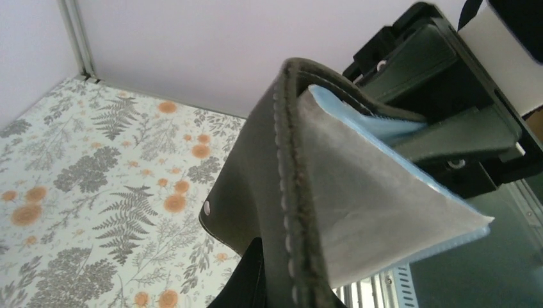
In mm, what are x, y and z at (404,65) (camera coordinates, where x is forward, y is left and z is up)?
(121, -58, 39)

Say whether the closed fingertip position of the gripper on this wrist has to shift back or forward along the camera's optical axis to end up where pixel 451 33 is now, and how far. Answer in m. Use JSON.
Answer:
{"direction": "forward", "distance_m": 0.039}

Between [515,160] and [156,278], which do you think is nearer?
[515,160]

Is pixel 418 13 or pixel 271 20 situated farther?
pixel 271 20

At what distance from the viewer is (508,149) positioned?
115 mm

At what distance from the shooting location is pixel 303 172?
0.06 meters

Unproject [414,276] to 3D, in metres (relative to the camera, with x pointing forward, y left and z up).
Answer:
(0.539, -0.279, -0.242)

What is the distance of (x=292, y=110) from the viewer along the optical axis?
7.1cm

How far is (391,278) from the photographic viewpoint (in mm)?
527

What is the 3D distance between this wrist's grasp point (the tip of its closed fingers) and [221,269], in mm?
424

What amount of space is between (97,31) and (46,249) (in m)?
0.53

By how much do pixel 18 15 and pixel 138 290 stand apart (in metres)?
0.58

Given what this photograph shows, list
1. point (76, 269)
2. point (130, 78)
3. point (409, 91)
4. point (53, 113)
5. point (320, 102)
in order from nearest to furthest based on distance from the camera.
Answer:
point (320, 102) < point (409, 91) < point (76, 269) < point (53, 113) < point (130, 78)

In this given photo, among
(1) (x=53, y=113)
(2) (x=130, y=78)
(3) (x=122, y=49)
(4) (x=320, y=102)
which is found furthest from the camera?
(2) (x=130, y=78)

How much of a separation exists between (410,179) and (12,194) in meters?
0.65

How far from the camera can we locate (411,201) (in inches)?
2.88

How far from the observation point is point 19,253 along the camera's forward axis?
426 millimetres

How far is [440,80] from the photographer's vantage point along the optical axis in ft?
0.42

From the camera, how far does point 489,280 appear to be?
22.43 inches

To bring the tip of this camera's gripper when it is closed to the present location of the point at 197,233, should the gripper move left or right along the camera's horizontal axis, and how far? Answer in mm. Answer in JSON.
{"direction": "left", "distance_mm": 140}

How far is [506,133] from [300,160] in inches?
4.17

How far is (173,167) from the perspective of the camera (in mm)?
596

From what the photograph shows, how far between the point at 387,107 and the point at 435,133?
0.074 feet

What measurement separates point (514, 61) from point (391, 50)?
56 millimetres

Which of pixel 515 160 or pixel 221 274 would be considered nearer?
pixel 515 160

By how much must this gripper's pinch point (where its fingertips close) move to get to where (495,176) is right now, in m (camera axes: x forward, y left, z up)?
(0.042, -0.109, 0.023)

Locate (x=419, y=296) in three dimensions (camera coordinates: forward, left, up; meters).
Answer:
(0.514, -0.275, -0.267)
